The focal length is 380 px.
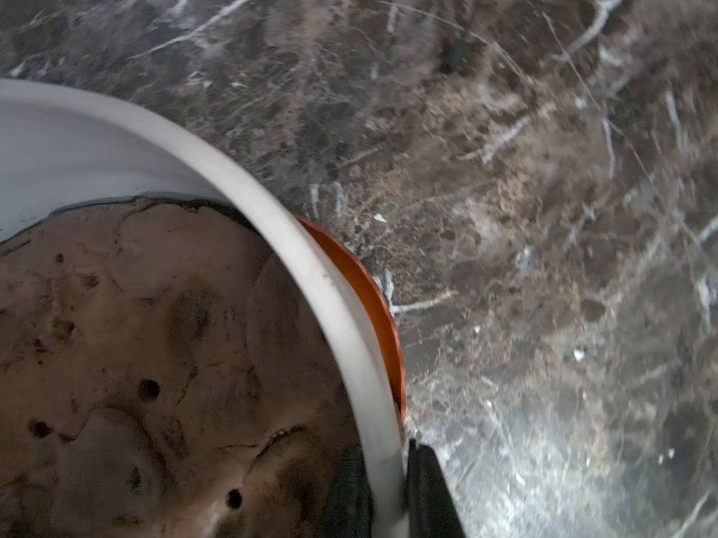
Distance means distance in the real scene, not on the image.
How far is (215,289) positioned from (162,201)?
0.04 m

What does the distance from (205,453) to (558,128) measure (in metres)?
0.28

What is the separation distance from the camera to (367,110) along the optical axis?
27.4cm

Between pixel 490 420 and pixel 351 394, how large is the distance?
7.78 inches

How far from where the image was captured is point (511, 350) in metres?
0.25

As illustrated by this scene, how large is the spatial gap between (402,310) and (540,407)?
0.11 meters

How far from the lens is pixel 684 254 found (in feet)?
0.81

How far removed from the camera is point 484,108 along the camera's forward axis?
0.27 m

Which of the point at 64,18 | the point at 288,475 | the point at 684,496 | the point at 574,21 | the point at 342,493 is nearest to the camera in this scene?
the point at 342,493

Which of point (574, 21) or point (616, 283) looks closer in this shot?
point (616, 283)

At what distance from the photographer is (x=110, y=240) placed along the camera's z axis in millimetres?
140

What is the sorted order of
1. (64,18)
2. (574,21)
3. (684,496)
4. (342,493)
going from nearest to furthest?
(342,493) < (684,496) < (574,21) < (64,18)

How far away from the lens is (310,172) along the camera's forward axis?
272mm

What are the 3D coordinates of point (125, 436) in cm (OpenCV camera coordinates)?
(-6.9, 4.7, 12.4)

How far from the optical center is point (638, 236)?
0.823 ft

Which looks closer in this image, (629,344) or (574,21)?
(629,344)

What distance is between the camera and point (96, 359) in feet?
0.43

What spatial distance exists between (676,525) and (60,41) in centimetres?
52.7

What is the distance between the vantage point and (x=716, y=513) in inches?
9.07

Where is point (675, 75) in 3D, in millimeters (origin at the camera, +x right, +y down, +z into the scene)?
(238, -136, 260)

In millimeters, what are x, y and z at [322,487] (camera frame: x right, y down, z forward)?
(-10, 57, 112)

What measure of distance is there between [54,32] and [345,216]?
259 mm

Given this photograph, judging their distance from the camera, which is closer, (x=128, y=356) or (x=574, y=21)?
(x=128, y=356)
